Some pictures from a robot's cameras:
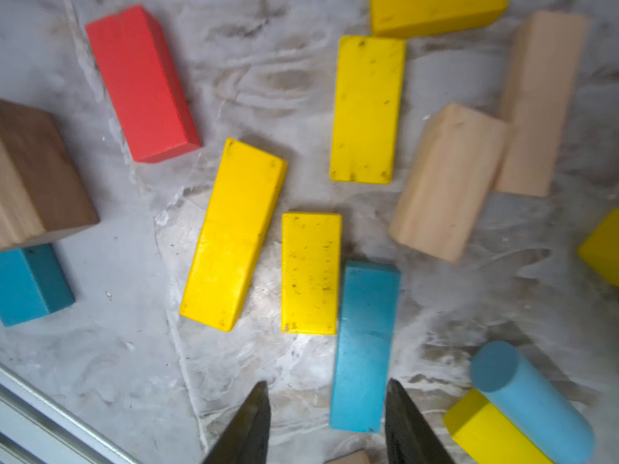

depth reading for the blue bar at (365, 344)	0.145 metres
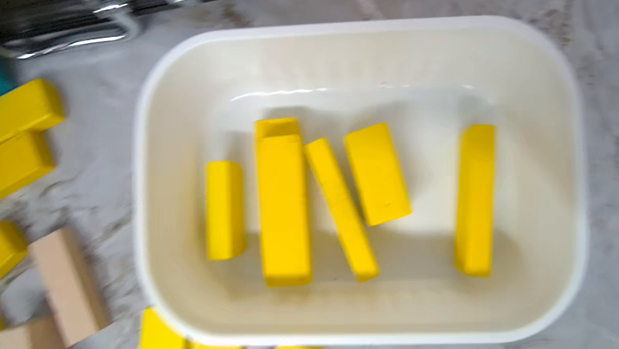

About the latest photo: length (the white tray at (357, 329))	0.243 metres
